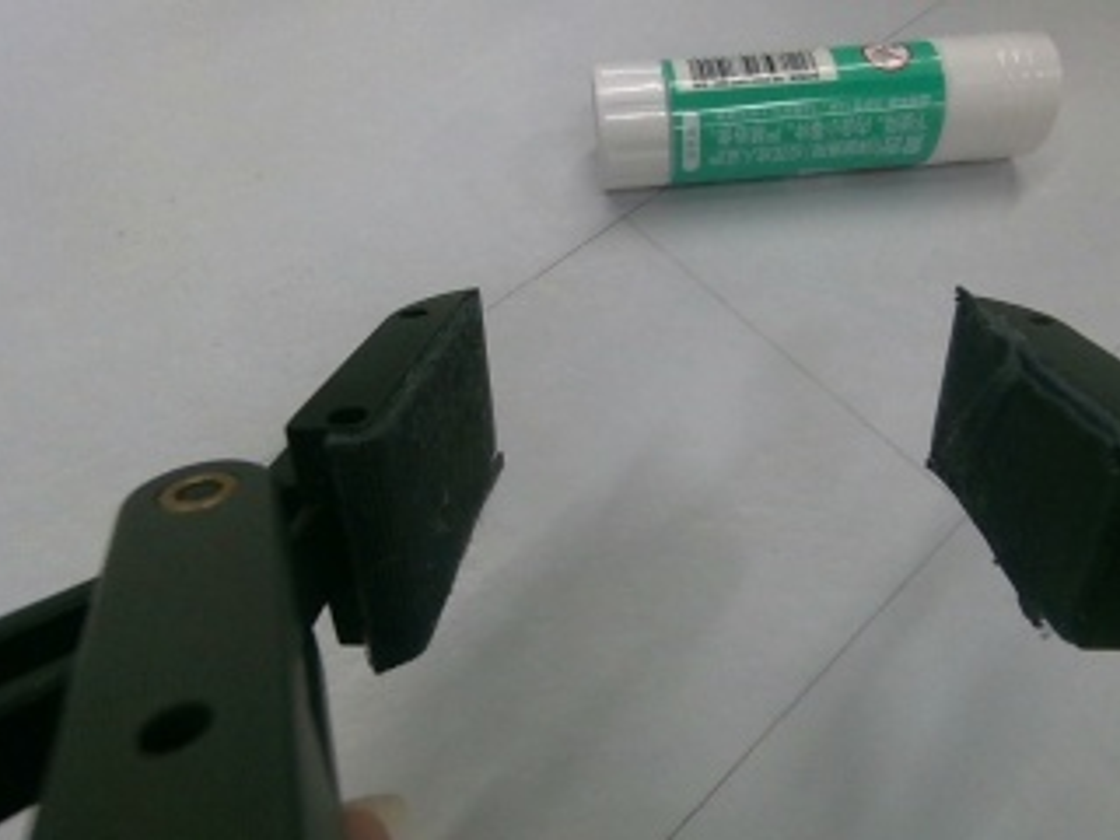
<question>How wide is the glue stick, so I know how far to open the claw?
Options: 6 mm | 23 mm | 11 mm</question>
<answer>23 mm</answer>
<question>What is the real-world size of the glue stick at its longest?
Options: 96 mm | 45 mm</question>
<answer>96 mm</answer>
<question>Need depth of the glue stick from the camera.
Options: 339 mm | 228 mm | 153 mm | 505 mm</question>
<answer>153 mm</answer>
